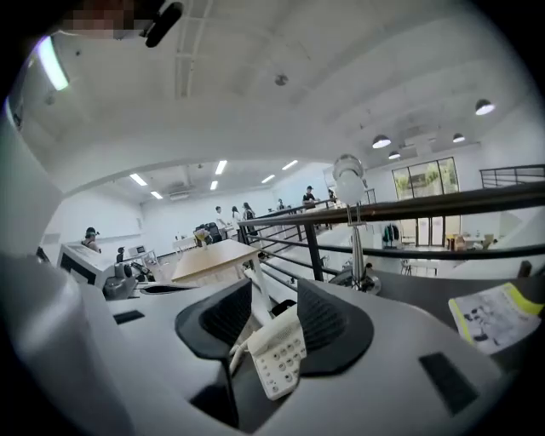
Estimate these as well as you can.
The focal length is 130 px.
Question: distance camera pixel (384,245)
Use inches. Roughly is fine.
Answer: 227 inches

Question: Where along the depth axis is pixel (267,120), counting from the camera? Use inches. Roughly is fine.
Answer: 101 inches

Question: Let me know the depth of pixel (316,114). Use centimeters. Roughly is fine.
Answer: 305 centimeters

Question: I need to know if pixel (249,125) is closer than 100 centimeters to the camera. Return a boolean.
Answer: false

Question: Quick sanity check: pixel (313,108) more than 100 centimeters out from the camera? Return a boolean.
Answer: true

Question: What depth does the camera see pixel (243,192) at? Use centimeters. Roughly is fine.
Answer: 606 centimeters

